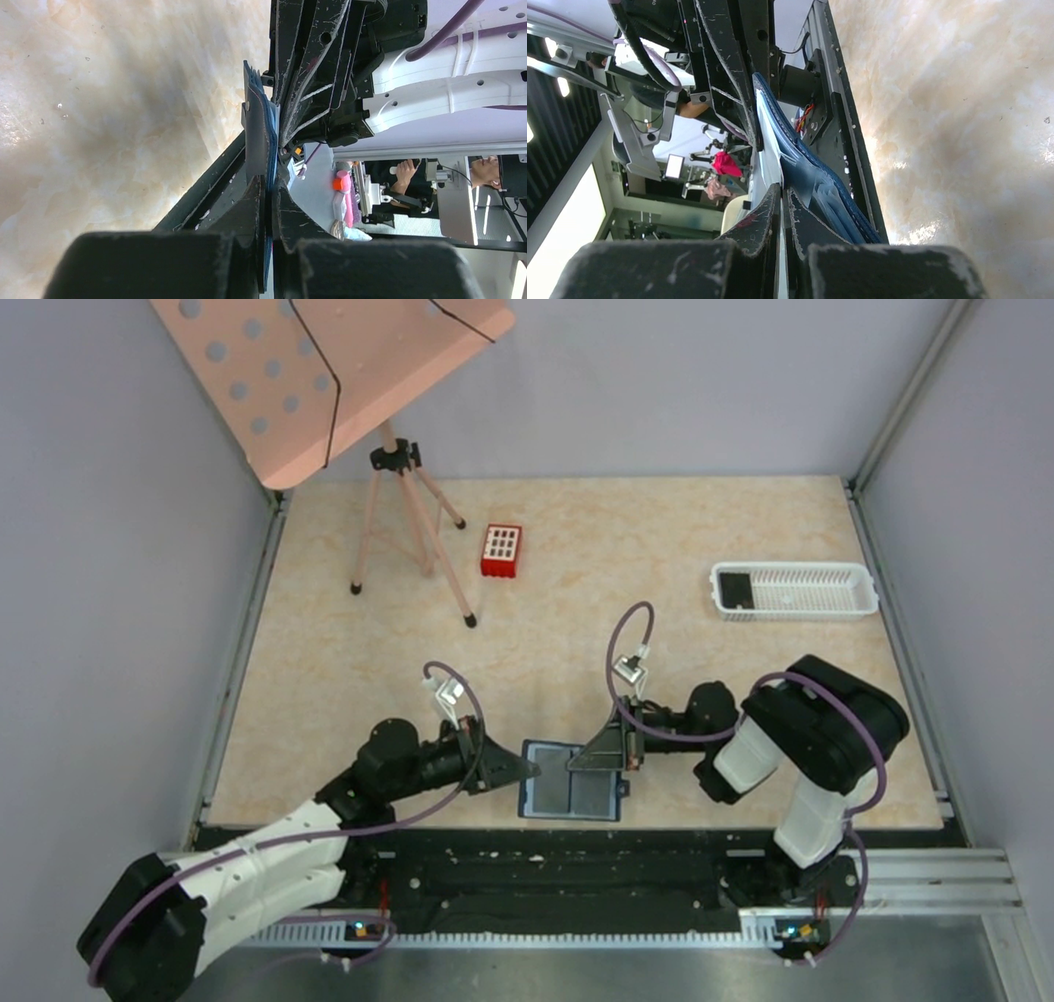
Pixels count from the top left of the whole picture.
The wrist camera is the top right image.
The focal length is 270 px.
Question: How much left-right adjustment before the fingers are lined up with the thin flat sheet at x=766, y=130? Use a full sentence.
Answer: To be in line with the thin flat sheet at x=766, y=130, the fingertips should slide 0.009 metres to the left.

Question: can u tell if the blue cover at x=826, y=187 is left or right of gripper
Use a full sentence.
Answer: To center on the blue cover at x=826, y=187, the arm must translate right.

Question: remaining TCP advance to the thin flat sheet at x=766, y=130? Use a full sentence.
Answer: Moving straight along its axis, the tool tip reaches the level of the thin flat sheet at x=766, y=130 after 0.025 metres.

